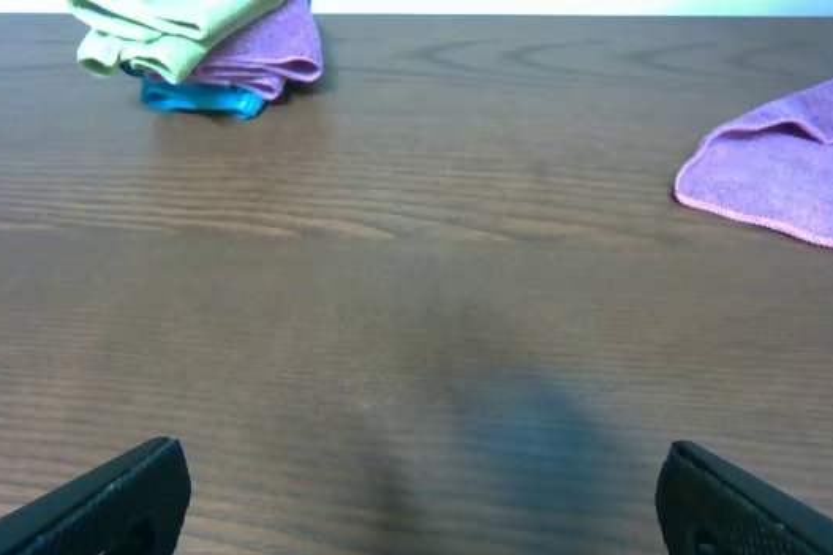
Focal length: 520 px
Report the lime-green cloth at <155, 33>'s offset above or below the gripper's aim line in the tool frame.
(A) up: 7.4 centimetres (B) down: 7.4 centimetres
(A)
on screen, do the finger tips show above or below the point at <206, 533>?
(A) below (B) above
(B)
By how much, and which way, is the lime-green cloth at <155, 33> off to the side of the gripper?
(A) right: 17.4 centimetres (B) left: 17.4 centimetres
(B)
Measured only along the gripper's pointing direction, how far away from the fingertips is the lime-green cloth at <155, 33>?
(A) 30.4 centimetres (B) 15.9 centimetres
(A)
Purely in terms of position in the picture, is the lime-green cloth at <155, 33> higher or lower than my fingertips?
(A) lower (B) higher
(B)
